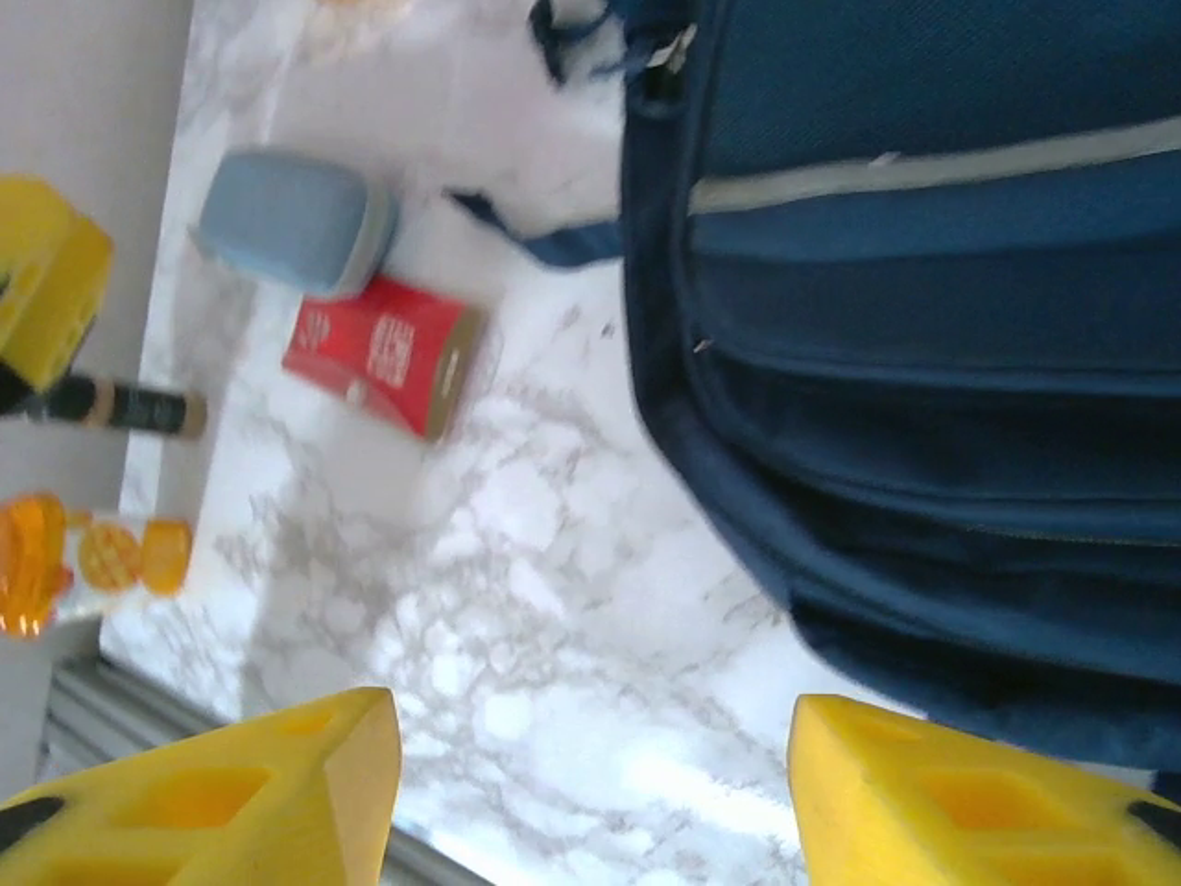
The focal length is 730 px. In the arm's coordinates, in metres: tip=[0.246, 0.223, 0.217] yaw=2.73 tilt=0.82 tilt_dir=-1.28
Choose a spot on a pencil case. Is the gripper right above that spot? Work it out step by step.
Pencil case: pixel (296, 222)
Where the gripper would land: (879, 639)
Gap right in the image ≈ -0.320 m
Gap up in the image ≈ 0.223 m
Image right, in the arm's axes = (cos(yaw), sin(yaw)) = (cos(2.73), sin(2.73)) = (-0.916, 0.400)
Image up, in the arm's axes = (-sin(yaw), cos(yaw)) = (-0.400, -0.916)
Move = gap right × image right + gap up × image up = -0.320 × (-0.916, 0.400) + 0.223 × (-0.400, -0.916) = (0.204, -0.332) m
Goal = tip + move = (0.246, 0.223) + (0.204, -0.332) = (0.450, -0.109) m
Distance to move = √(0.204² + (-0.332)²) = 0.390 m
Lined up (within 0.02 m)? 0.390 ≥ 0.02, so no
